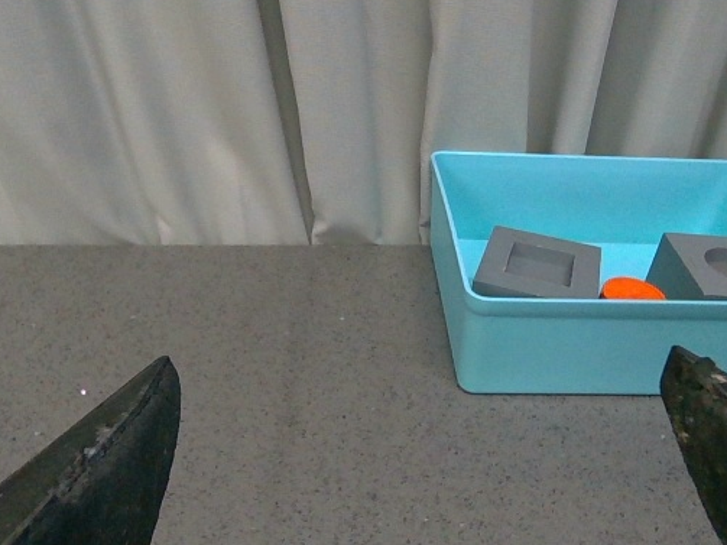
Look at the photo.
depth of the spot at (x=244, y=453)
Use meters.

0.41 m

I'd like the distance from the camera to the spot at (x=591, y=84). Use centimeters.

54 cm

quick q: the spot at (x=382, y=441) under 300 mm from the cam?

No

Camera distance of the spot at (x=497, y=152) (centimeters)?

59 cm

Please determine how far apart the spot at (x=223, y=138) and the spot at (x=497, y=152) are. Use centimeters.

28 cm

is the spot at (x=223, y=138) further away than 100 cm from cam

No

